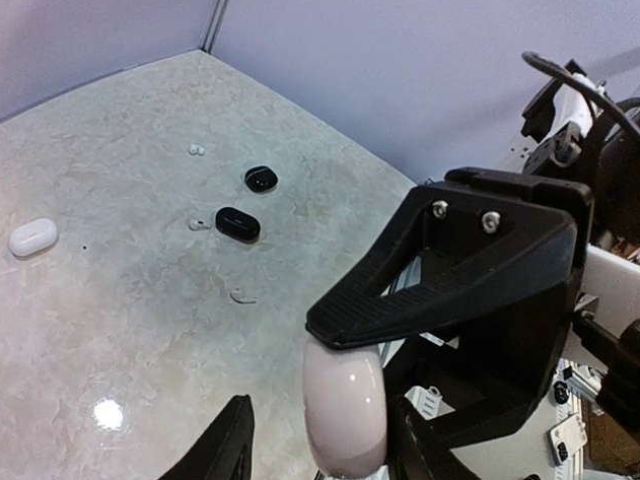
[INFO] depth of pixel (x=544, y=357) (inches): 4.1
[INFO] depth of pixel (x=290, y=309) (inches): 17.7
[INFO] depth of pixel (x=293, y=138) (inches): 28.1
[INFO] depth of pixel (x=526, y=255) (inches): 3.2
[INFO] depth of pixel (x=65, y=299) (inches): 12.4
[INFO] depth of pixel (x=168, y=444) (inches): 11.0
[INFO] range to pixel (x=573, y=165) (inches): 7.1
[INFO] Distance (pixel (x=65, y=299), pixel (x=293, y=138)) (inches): 21.3
